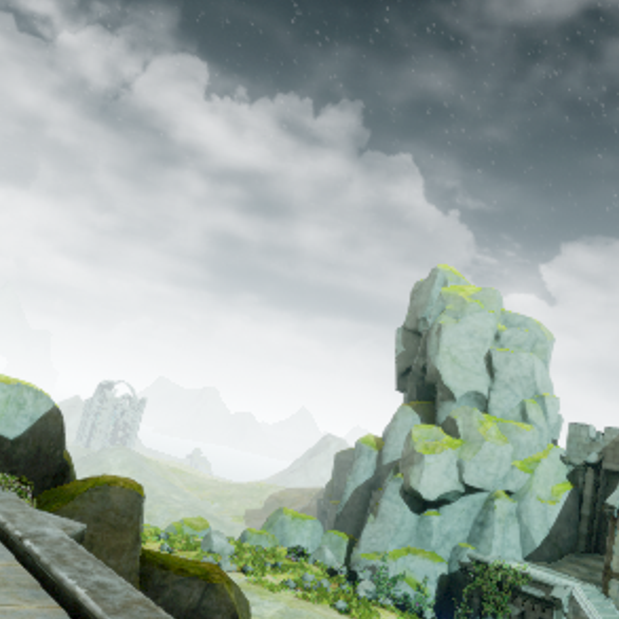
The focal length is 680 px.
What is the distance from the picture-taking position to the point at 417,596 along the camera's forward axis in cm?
3426

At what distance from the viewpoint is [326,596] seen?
28808mm

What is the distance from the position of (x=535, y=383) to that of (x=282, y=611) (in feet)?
72.1

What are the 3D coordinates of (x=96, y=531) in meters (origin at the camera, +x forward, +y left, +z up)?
(13.36, 4.18, -4.40)

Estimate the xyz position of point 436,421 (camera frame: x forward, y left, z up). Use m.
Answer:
(42.52, -8.03, -7.19)

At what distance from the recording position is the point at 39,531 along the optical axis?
774 centimetres

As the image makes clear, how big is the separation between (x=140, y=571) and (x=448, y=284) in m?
39.0

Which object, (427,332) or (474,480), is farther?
(427,332)

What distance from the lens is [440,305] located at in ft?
149

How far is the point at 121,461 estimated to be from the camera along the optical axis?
7761cm

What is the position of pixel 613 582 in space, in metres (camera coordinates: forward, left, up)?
(30.35, -13.77, -12.40)

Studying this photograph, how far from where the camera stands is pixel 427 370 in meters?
42.4

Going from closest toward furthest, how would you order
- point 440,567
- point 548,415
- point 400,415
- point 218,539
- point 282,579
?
point 282,579, point 218,539, point 440,567, point 548,415, point 400,415

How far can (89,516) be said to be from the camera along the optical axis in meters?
13.4

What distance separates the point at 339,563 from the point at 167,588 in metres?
22.0

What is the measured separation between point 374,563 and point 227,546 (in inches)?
317

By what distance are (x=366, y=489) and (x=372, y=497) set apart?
5.22ft

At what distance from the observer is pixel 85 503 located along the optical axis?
13.5 meters

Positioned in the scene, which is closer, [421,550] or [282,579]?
[282,579]

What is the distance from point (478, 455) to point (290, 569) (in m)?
11.7

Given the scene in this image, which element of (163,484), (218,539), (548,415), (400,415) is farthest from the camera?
(163,484)

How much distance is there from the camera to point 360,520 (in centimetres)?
4285
